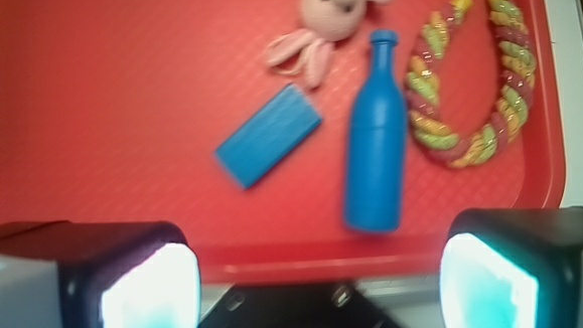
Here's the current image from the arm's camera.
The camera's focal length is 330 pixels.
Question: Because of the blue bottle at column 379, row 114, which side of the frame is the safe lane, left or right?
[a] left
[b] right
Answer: [a] left

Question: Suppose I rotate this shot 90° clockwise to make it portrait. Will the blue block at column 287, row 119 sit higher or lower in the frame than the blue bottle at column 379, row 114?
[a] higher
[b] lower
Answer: [a] higher

